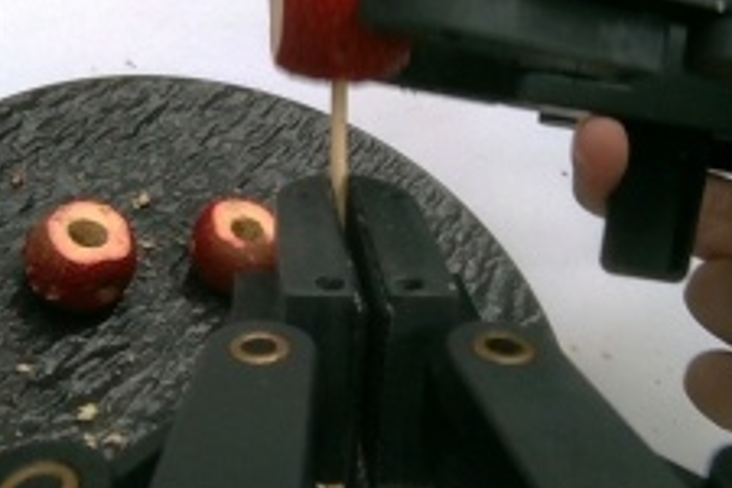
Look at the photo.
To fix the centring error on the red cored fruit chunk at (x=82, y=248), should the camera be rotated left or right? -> left
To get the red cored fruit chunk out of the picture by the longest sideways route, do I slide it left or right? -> right
